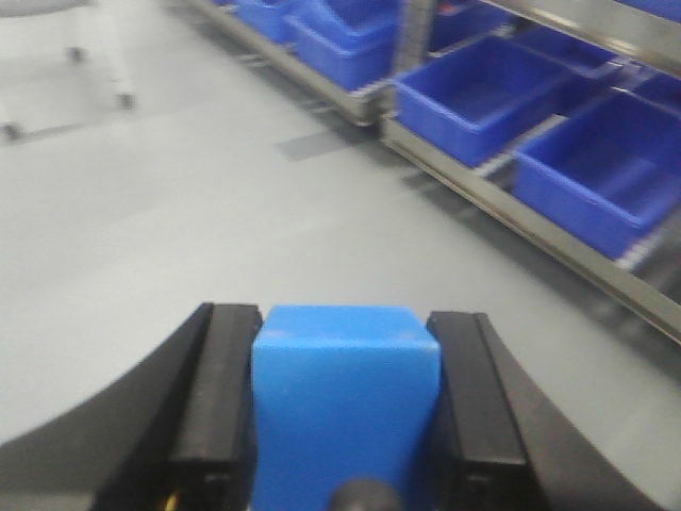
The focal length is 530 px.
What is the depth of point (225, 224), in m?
1.625
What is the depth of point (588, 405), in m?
1.229
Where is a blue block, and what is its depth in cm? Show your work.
Pixel: (346, 377)
Edge pixels: (255, 408), (433, 408)
Size in the image = 433 − 255 = 178 px
True size ≈ 3.3 cm
Distance from the camera = focal length × true size / size in the image = 530 × 3.3 / 178 = 9.8 cm
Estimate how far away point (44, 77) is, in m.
2.350
